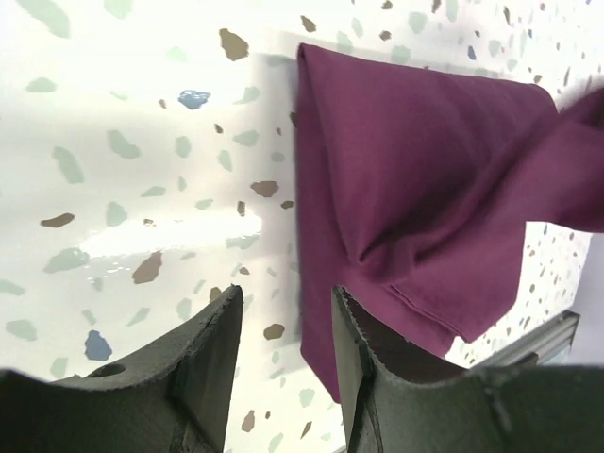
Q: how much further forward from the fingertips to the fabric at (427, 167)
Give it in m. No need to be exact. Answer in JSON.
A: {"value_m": 0.12}
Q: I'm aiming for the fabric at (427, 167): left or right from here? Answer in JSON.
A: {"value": "right"}
